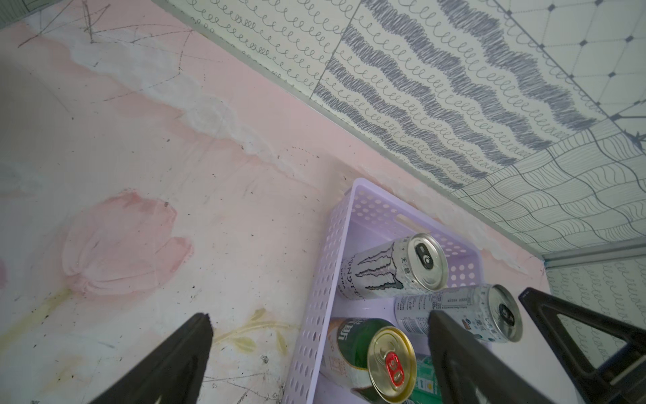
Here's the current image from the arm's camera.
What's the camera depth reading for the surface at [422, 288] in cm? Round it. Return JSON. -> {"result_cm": 21}
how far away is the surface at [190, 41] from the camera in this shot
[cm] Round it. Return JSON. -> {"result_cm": 38}
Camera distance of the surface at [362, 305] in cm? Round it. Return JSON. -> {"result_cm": 34}
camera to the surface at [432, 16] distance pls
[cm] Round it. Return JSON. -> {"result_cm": 32}
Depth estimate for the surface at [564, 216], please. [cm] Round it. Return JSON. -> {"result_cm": 54}
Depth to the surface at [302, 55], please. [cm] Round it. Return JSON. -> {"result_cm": 42}
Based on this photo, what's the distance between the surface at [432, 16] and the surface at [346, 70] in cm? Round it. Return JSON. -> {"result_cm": 15}
